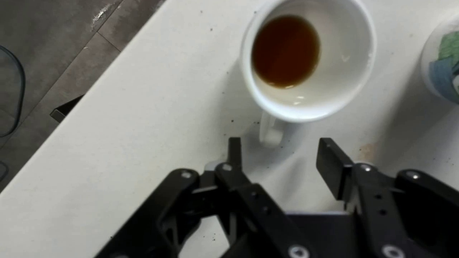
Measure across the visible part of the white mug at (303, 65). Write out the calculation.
Actual span ≈ 6.3 cm
Opposite edges: (244, 81), (376, 46)
Span in pixels = √((376 − 244)² + (81 − 46)²) = 137 px
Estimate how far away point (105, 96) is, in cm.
16.2
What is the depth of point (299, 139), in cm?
18.8
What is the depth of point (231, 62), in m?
0.164
